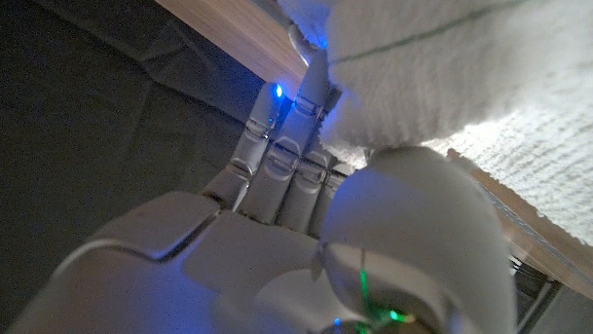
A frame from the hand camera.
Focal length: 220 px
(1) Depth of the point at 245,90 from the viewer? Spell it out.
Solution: Sixteen inches.
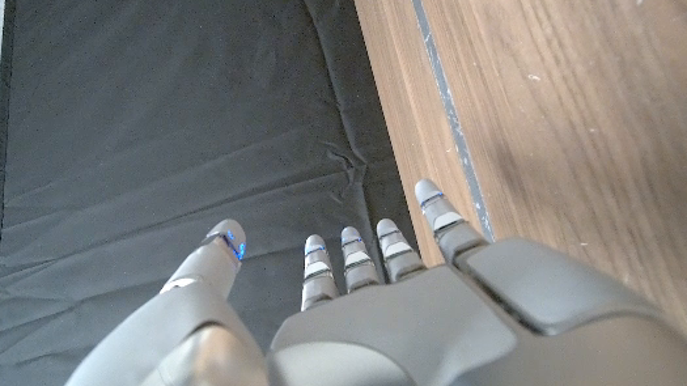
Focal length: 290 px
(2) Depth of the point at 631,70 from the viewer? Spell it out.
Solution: Five inches.
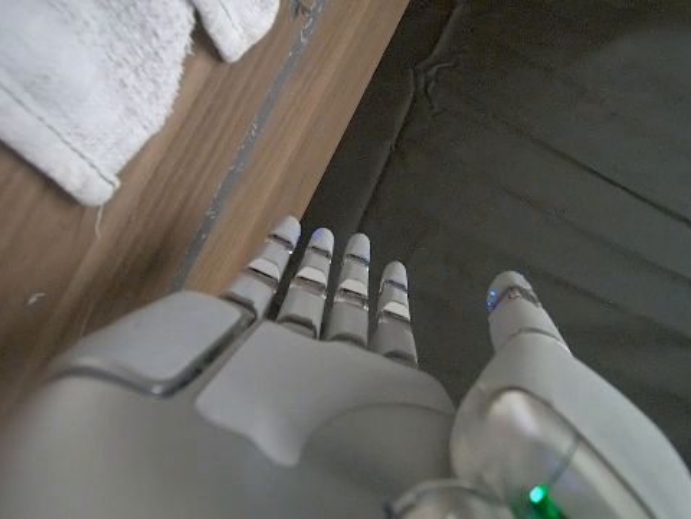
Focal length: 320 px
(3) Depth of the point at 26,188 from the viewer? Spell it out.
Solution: Five inches.
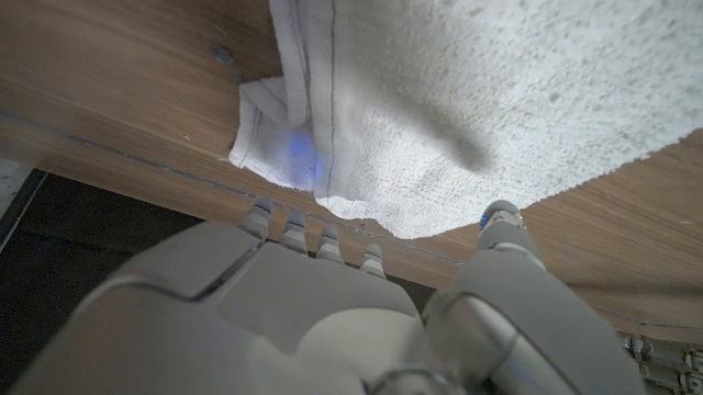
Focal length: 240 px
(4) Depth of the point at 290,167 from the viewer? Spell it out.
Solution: Nine inches.
